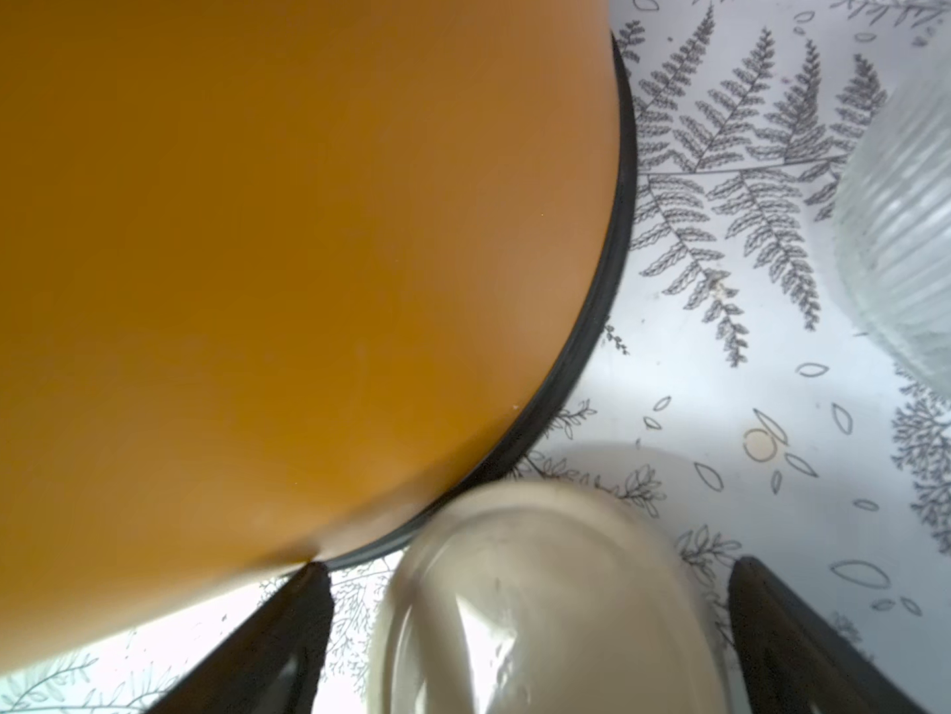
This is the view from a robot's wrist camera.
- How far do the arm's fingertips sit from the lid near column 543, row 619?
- 1.1 cm
